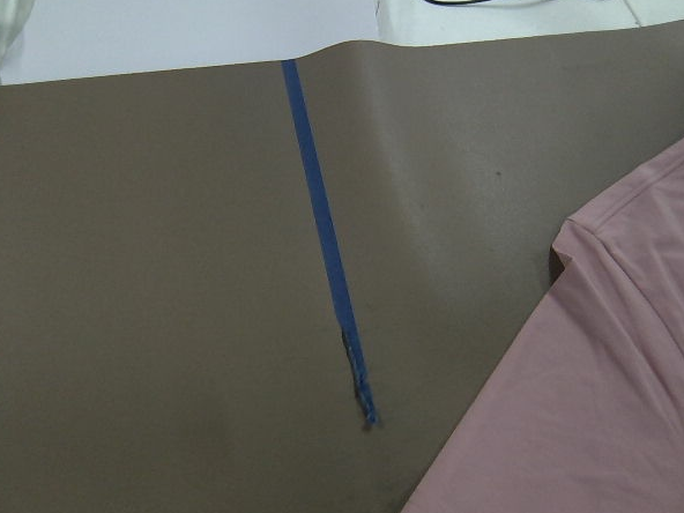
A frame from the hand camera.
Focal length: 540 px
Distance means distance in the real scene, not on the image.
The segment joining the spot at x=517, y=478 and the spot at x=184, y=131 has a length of 28.4 cm.
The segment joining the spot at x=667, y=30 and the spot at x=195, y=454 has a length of 46.6 cm.
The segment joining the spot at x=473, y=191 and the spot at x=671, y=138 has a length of 15.9 cm.
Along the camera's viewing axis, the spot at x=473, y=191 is 34.9 cm out.
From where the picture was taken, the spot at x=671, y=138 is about 38.3 cm away.
